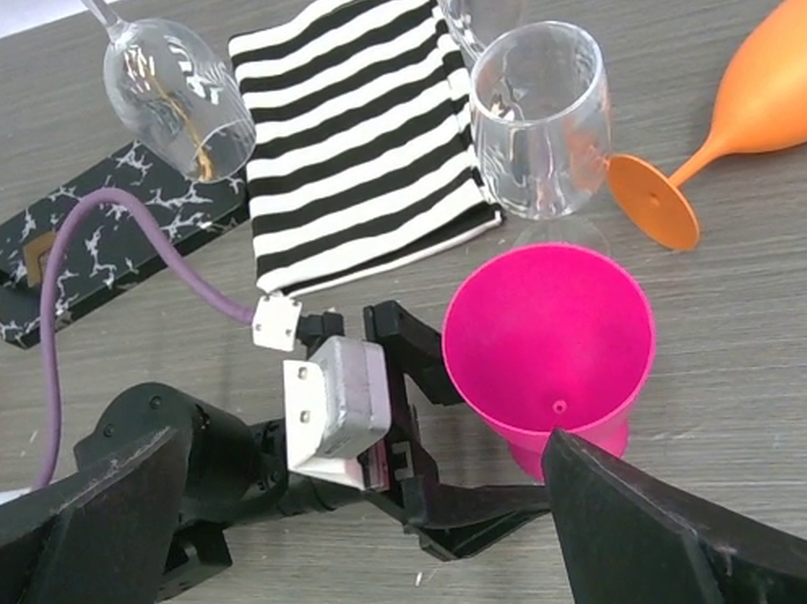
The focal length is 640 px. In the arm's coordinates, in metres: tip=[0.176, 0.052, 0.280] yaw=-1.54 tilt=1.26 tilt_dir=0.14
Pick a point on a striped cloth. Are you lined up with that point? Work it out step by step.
Striped cloth: pixel (364, 181)
Where the gripper would land, going straight down: (513, 547)
Error right in the picture ~ -0.091 m
Error up in the picture ~ 0.285 m
Picture right, in the arm's axes = (cos(yaw), sin(yaw)) = (cos(-1.54), sin(-1.54)) = (0.031, -1.000)
Picture up, in the arm's axes = (-sin(yaw), cos(yaw)) = (1.000, 0.031)
Move = error right * picture right + error up * picture up = -0.091 * (0.031, -1.000) + 0.285 * (1.000, 0.031) = (0.282, 0.100) m
Goal = tip + move = (0.176, 0.052) + (0.282, 0.100) = (0.458, 0.152) m
Length of the move = sqrt(0.282**2 + 0.100**2) = 0.299 m
Lined up (within 0.02 m)? 0.299 >= 0.02, so no
